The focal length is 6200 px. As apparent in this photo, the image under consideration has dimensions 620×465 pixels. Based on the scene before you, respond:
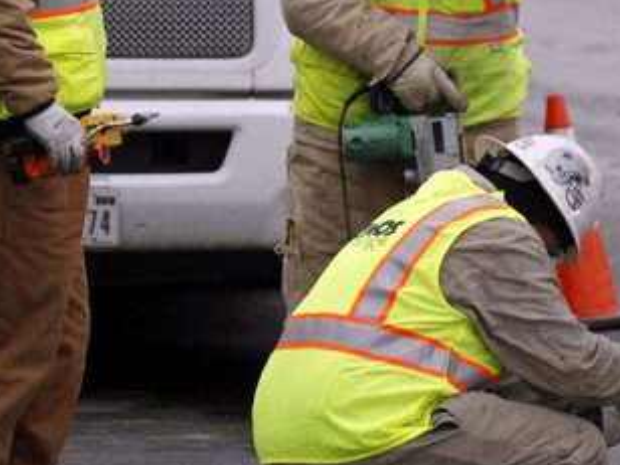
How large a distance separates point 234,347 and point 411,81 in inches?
279

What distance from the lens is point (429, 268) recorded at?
40.9 feet

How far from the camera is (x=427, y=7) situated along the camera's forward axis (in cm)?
1480

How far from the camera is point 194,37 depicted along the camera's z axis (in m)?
18.2

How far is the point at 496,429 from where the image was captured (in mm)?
12573

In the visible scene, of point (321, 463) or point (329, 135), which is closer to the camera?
point (321, 463)

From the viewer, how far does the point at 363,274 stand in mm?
12584

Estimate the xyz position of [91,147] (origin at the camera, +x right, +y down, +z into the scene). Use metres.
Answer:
(-0.49, -0.19, 13.90)

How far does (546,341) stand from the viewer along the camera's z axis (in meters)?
12.5

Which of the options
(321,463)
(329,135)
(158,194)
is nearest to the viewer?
(321,463)

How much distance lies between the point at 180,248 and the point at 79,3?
14.3ft

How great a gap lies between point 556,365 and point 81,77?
176 centimetres

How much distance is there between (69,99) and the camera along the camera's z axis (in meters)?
13.7

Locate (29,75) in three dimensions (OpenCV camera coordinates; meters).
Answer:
(-0.59, -0.33, 13.12)

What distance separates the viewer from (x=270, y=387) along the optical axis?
1276cm

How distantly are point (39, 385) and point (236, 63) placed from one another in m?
4.55

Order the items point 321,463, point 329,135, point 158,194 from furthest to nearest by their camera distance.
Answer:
1. point 158,194
2. point 329,135
3. point 321,463

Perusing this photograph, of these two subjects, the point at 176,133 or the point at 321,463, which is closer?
the point at 321,463

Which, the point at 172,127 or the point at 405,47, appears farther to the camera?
the point at 172,127

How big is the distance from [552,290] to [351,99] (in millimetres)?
2354

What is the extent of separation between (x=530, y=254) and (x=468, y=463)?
45 cm

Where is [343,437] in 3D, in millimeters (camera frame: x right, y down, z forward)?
(67, 412, 12434)

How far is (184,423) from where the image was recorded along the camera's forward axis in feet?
60.5
